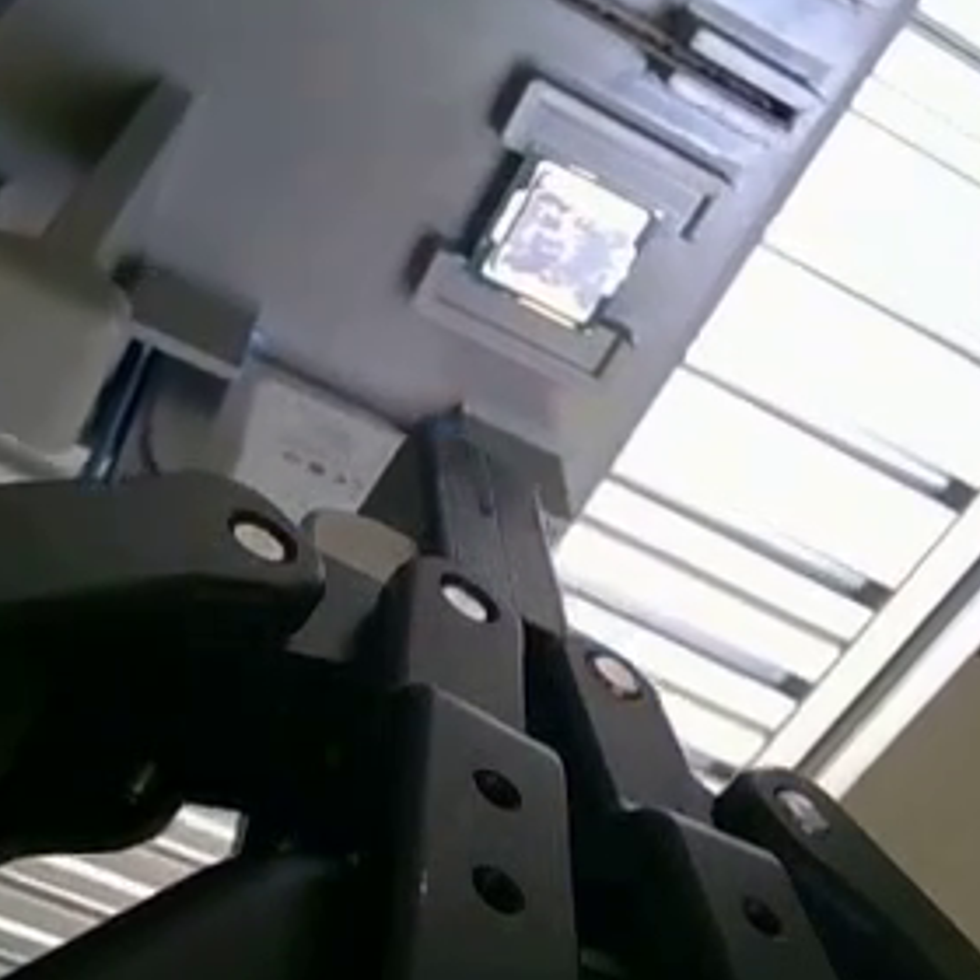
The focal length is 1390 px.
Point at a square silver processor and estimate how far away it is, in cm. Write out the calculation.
Pixel: (561, 246)
Endpoints: (530, 306), (597, 179)
Size in the image = √((597 - 530)² + (306 - 179)²) = 144 px
True size ≈ 3.5 cm
Depth = focal length · true size / size in the image = 1390 · 3.5 / 144 = 33.8 cm
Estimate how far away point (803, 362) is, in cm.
37.9
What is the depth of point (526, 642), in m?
0.127
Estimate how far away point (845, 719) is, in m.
0.446
